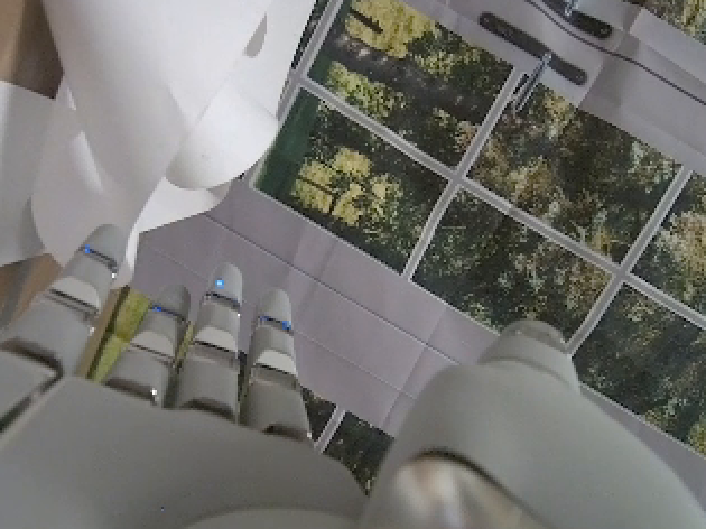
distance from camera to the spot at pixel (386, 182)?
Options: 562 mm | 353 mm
562 mm
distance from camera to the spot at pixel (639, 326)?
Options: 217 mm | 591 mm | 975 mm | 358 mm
591 mm
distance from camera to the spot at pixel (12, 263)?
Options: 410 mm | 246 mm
246 mm
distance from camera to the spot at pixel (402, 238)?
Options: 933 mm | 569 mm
569 mm
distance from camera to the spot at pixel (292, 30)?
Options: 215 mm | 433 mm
433 mm
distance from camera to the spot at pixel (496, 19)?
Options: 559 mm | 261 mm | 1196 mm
559 mm
